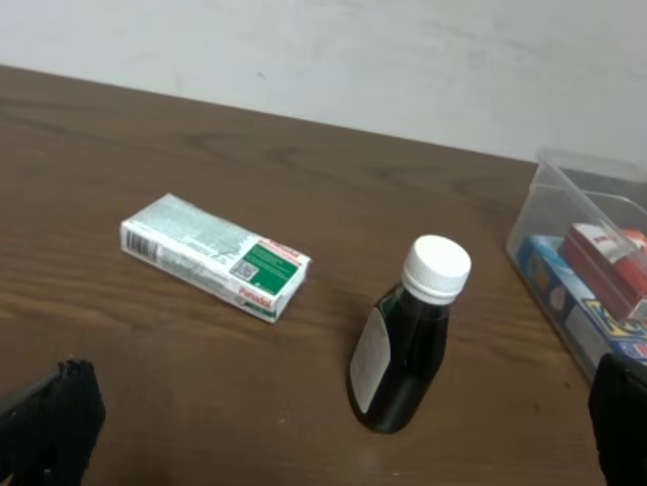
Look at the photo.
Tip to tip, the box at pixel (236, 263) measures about 0.122 metres.
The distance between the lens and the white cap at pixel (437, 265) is 0.243 metres.
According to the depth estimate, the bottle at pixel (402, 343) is 0.259 metres from the camera.
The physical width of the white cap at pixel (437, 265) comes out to 0.029 metres.
